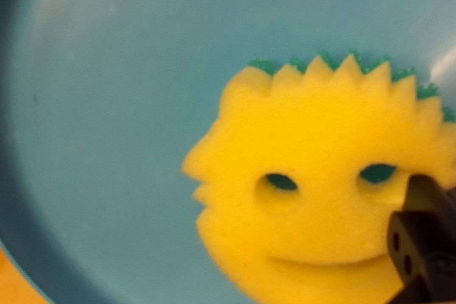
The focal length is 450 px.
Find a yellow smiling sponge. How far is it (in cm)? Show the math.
Location: (304, 160)
Edges: (247, 295), (388, 62)
Apparent span = sqrt((388 - 247)^2 + (295 - 62)^2) = 272 px
Actual span: about 9.9 cm
Depth = focal length * actual span / apparent span = 450 * 9.9 / 272 = 16.4 cm
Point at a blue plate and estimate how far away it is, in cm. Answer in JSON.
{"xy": [89, 72], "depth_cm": 19.0}
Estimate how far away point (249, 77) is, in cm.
14.6
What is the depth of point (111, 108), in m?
0.197
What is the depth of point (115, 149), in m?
0.206
